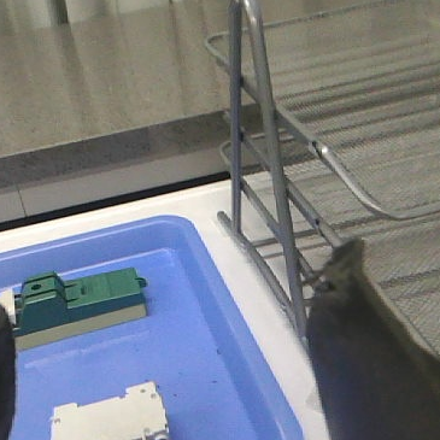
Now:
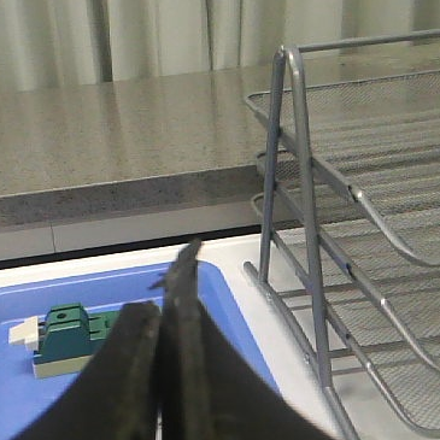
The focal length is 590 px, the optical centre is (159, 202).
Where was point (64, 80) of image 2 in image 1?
[18, 25]
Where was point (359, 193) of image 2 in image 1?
[324, 148]
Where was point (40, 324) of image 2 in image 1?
[16, 297]
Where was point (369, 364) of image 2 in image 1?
hidden
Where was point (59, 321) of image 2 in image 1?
[34, 292]
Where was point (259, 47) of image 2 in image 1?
out of view
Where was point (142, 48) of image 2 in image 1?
out of view
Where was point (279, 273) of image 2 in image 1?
[250, 220]
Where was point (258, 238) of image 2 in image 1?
[228, 185]
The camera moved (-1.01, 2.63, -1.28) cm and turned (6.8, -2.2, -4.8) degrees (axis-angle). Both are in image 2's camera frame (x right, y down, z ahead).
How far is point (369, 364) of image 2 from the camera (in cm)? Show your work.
In image 1: hidden, so can't triangulate
Estimated depth: about 40.6 cm
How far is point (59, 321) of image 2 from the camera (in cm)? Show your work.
In image 1: (34, 292)
Lens distortion: small
With the camera's turn undone = (34, 292) rotated by (-6.8, 2.2, 4.8) degrees = (45, 354)
Parallax in y = 354 - 321 = 33 px
Pixels from centre = 354 - 202 = 152 px
Depth = (focal length * move down - pixels from centre * move ahead) / parallax = (590 * 2.63 - 152 * (-1.28)) / 33 = (1551.7 - (-194.56)) / 33 = 1746.26 / 33 = 52.9 cm
